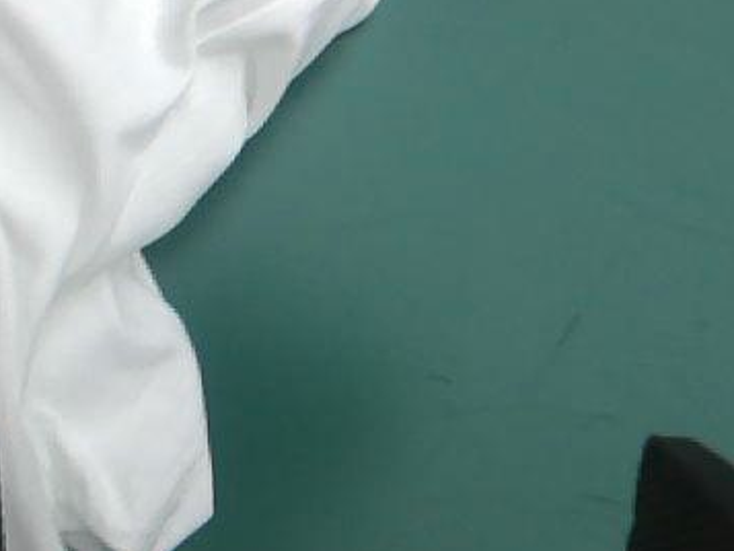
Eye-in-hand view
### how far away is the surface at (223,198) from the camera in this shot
267 mm

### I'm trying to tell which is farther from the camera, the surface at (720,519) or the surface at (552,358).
the surface at (552,358)

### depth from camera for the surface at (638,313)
284 mm

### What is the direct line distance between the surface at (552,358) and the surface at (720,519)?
179 mm

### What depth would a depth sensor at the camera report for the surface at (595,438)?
281 mm

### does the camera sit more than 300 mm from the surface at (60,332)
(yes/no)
no

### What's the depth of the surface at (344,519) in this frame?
269 mm

